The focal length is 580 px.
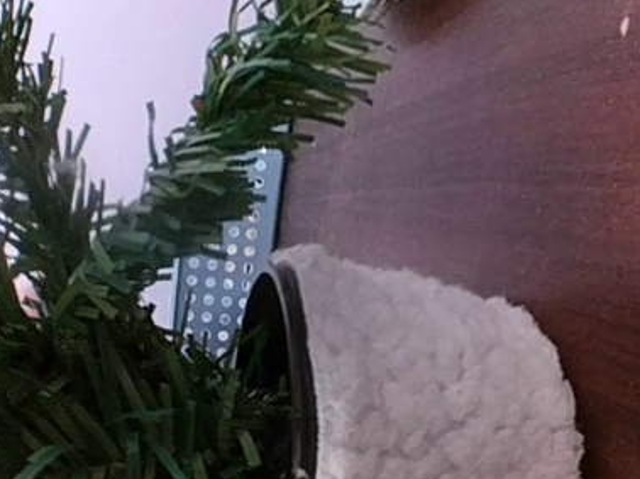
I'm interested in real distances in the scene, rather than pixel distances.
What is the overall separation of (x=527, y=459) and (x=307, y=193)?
323mm

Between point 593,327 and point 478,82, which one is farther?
point 478,82

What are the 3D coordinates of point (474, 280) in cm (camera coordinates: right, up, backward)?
(4.8, -1.3, -17.4)

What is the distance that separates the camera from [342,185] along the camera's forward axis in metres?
0.33

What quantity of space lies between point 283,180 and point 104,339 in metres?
0.40

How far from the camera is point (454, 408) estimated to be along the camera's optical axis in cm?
10.2

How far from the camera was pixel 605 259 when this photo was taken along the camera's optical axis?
118 mm

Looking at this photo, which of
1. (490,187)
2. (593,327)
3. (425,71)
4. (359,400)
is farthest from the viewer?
(425,71)

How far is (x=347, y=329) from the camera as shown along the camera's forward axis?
105 millimetres

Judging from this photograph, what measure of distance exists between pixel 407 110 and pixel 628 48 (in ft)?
0.45

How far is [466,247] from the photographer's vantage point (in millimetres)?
182

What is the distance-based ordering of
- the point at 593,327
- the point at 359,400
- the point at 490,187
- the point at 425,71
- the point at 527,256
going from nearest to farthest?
the point at 359,400
the point at 593,327
the point at 527,256
the point at 490,187
the point at 425,71

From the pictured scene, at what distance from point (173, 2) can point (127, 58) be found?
0.10 m

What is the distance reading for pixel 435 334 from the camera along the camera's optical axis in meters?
0.11

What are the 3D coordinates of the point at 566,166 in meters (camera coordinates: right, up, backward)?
(0.062, 0.019, -0.136)

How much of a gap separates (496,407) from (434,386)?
15 millimetres

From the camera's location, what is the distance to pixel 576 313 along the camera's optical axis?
125 millimetres

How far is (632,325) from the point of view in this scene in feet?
0.35

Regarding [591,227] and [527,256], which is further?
[527,256]

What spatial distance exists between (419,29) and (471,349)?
17.9cm

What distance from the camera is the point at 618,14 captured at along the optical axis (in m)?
0.12

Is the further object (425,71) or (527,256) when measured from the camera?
(425,71)

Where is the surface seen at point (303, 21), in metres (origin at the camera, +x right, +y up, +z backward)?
(-0.005, 0.054, -0.135)
